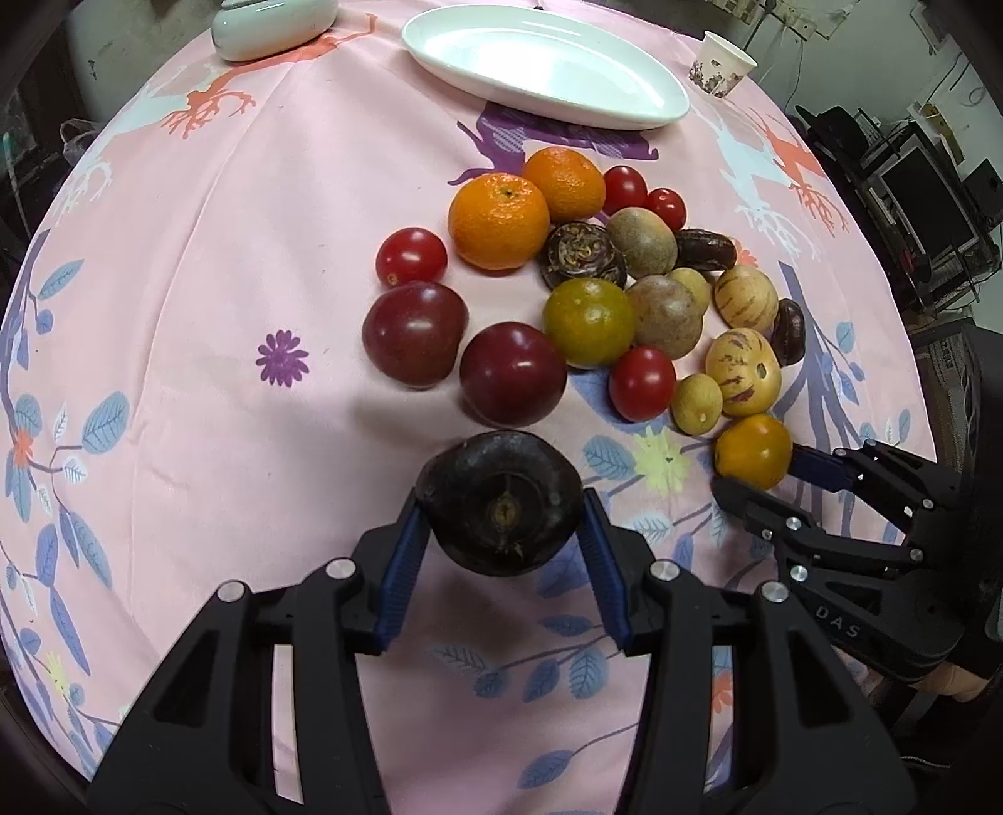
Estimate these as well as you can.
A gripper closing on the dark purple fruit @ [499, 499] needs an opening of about 1.8 inches.
